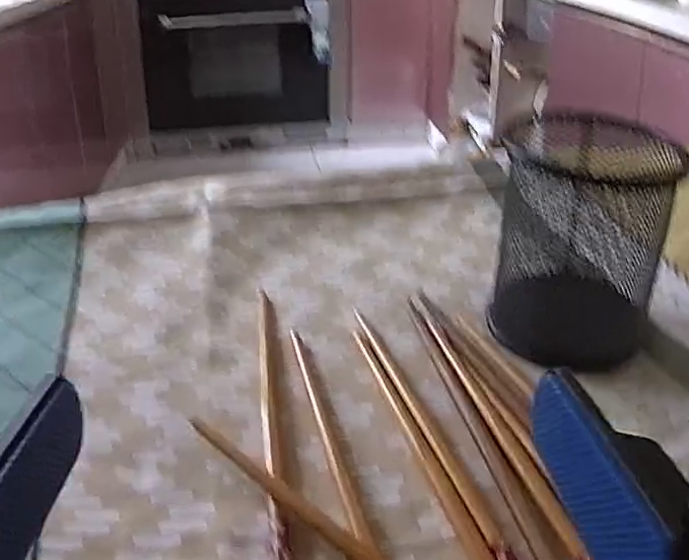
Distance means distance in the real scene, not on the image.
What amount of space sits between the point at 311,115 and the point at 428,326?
2.280 m

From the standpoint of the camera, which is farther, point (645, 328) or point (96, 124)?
point (96, 124)

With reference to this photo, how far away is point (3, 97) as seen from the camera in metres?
1.131

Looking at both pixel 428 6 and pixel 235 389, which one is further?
pixel 428 6

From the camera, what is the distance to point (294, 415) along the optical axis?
9.95 inches

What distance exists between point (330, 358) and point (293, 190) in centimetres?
15.5

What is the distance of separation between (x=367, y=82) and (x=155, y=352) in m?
2.317

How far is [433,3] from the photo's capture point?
227.6 cm

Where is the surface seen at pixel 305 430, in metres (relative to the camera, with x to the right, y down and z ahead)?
(-0.015, 0.060, 0.245)

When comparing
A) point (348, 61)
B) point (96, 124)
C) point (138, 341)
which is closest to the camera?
point (138, 341)

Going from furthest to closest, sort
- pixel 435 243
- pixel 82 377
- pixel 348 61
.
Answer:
1. pixel 348 61
2. pixel 435 243
3. pixel 82 377

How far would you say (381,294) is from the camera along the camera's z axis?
0.329 meters

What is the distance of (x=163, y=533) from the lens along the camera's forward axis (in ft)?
0.647

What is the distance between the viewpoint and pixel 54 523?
19.4cm

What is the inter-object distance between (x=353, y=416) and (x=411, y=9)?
234.5 cm

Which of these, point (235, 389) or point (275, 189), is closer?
point (235, 389)

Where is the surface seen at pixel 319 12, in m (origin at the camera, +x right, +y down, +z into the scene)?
(-0.090, -1.017, 2.236)

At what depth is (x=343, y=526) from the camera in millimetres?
204

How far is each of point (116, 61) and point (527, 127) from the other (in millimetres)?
2254

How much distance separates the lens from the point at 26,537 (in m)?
0.080

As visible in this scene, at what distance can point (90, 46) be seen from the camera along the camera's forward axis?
1823mm

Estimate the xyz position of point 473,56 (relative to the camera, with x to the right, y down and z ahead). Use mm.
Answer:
(454, -762, 2031)

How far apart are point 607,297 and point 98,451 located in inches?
8.61
